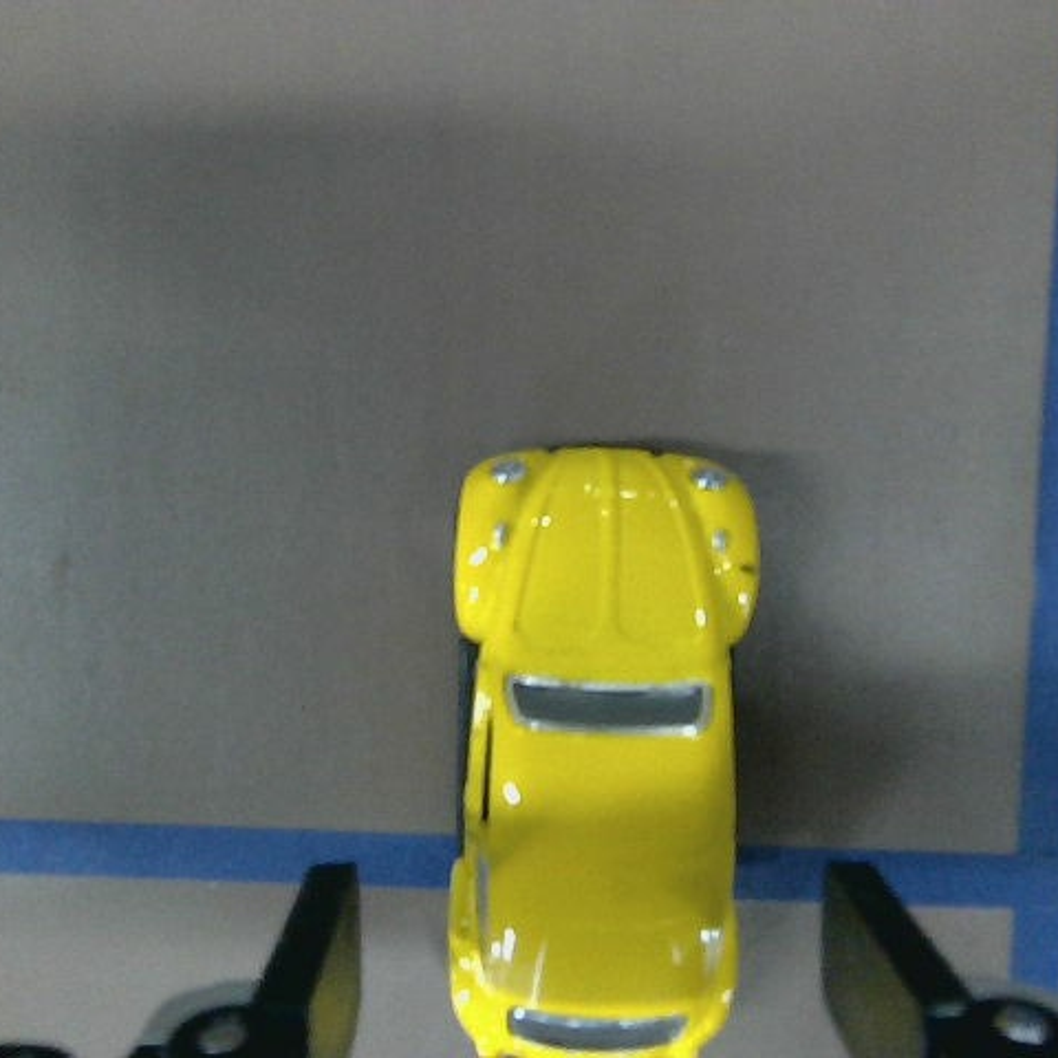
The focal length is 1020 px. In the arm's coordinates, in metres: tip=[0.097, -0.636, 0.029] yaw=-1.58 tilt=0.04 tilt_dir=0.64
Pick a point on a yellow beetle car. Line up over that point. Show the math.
Yellow beetle car: pixel (605, 560)
Spot straight below the gripper: (598, 899)
Gap right in the image ≈ 0.002 m
Gap up in the image ≈ 0.053 m
Image right, in the arm's axes = (cos(yaw), sin(yaw)) = (cos(-1.58), sin(-1.58)) = (-0.009, -1.000)
Image up, in the arm's axes = (-sin(yaw), cos(yaw)) = (1.000, -0.009)
Move = gap right × image right + gap up × image up = 0.002 × (-0.009, -1.000) + 0.053 × (1.000, -0.009) = (0.053, -0.002) m
New position = tip + move = (0.097, -0.636) + (0.053, -0.002) = (0.150, -0.638) m
Distance to move = √(0.053² + (-0.002)²) = 0.053 m
Lined up before the move (within 0.02 m)? 0.053 ≥ 0.02, so no
